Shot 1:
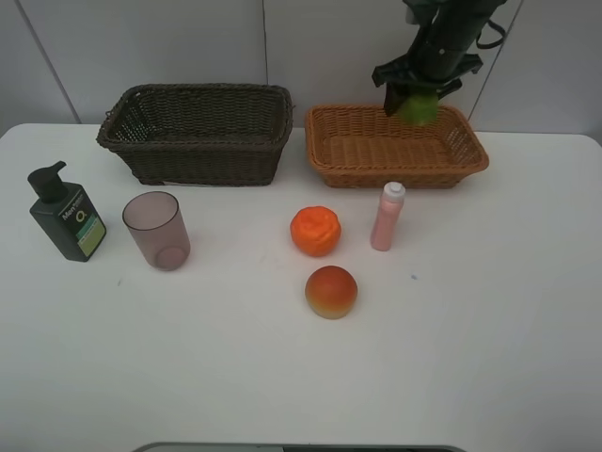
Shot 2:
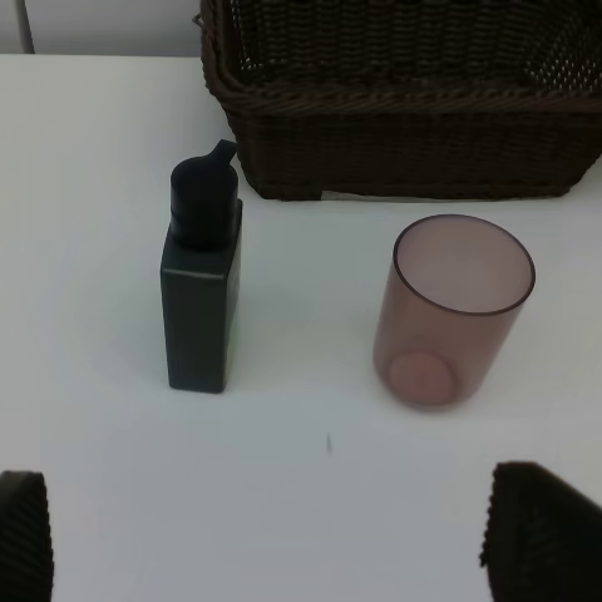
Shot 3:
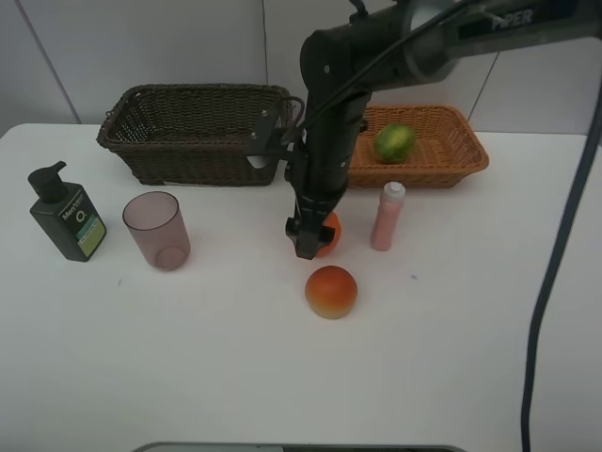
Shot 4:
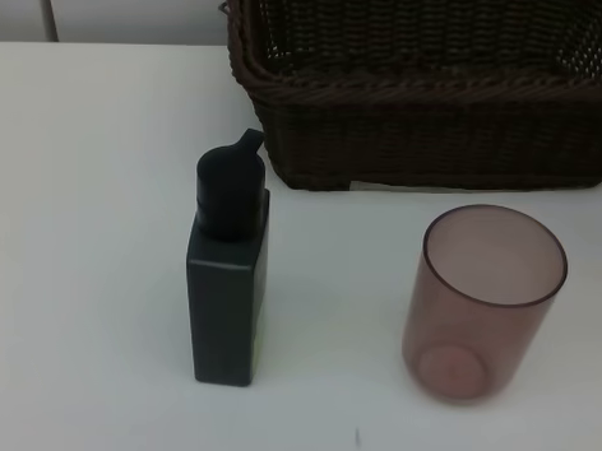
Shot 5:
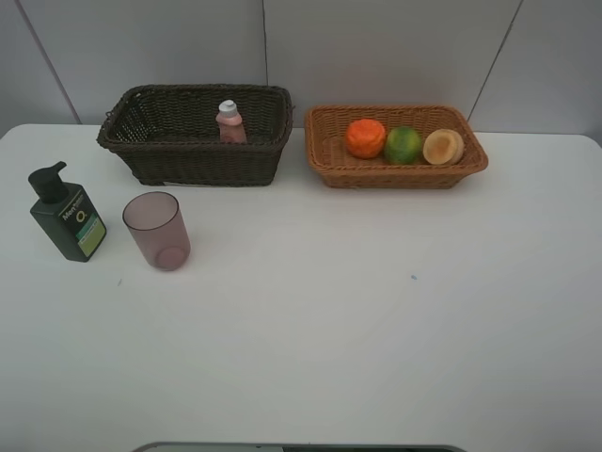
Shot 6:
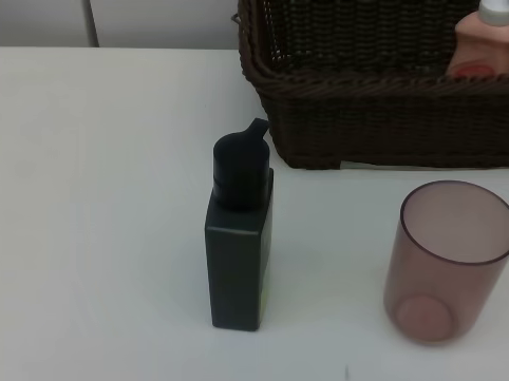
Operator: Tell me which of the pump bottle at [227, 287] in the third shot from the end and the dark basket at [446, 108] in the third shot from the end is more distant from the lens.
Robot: The dark basket
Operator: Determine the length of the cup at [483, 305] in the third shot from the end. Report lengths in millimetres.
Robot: Around 110 millimeters
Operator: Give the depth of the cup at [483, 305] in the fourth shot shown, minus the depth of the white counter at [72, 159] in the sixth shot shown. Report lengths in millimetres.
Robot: -195 millimeters
